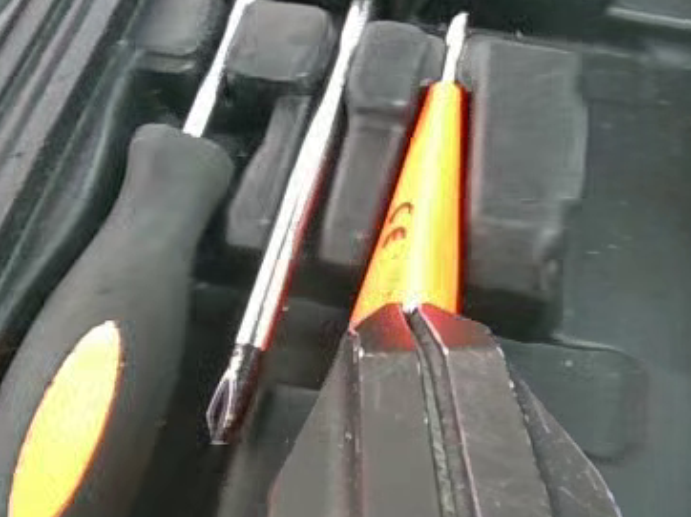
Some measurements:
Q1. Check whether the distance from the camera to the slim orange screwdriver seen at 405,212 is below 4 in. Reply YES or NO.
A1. NO.

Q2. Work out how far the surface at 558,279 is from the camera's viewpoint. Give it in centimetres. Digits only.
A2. 11.9

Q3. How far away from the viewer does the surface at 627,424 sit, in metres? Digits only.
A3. 0.119

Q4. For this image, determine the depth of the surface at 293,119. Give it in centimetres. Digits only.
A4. 13.4

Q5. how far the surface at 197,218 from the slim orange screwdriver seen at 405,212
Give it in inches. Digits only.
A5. 1.3

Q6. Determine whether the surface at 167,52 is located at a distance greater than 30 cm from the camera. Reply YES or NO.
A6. NO.

